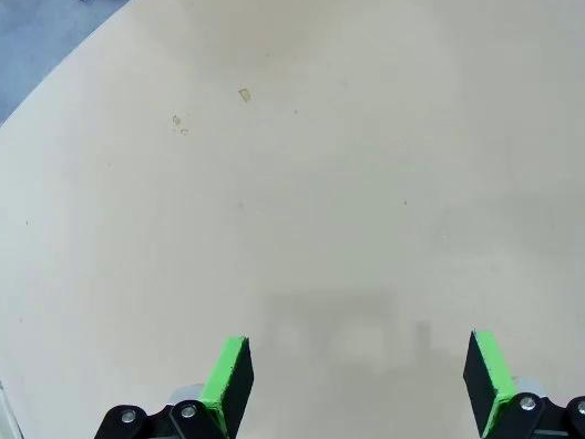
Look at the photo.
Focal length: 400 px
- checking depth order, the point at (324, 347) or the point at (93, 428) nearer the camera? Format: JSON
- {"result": "point at (324, 347)"}
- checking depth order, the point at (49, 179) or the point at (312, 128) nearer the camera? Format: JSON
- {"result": "point at (312, 128)"}
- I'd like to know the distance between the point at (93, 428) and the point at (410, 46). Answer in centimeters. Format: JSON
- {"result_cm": 39.0}
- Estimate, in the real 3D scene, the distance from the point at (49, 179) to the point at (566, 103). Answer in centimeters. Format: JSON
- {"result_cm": 43.2}
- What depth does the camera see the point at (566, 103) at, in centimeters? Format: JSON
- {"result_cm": 21.9}
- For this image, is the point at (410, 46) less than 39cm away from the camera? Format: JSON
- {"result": true}
